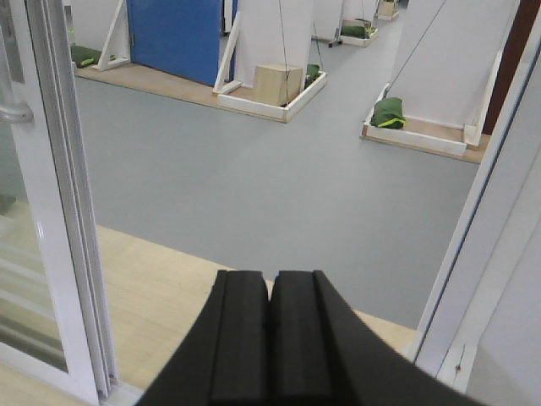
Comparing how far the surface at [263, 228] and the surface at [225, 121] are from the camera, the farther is the surface at [225, 121].
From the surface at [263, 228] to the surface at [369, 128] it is one hundred thirty centimetres.
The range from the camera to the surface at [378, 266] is one hundred sixty-four centimetres.
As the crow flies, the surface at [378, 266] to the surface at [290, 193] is fifty-nine centimetres.
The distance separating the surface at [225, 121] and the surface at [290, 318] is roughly two hundred seventy-six centimetres.
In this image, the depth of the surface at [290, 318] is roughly nine centimetres.
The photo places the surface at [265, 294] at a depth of ten centimetres.
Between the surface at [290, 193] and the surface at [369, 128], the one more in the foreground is the surface at [290, 193].
